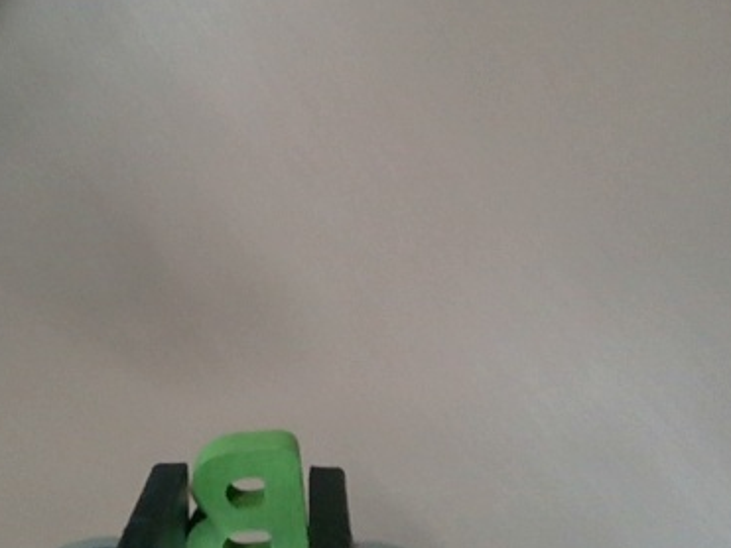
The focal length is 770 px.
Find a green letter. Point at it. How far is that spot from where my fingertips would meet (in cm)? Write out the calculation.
Where the fingertips would meet: at (246, 539), depth: about 16.4 cm
Green letter: at (251, 543), depth: about 15.3 cm
Ahead = object depth - fingertip depth = 15.3 - 16.4 = -1.1 cm
Right of the fingertips: about 0.2 cm
Down from the fingertips: about -0.3 cm
Distance = sqrt(ahead^2 + right^2 + down^2) = sqrt((-1.1)^2 + 0.2^2 + (-0.3)^2) = 1.2 cm
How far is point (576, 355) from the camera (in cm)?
23.9
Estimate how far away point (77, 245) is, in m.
0.243
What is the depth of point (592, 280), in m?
0.238
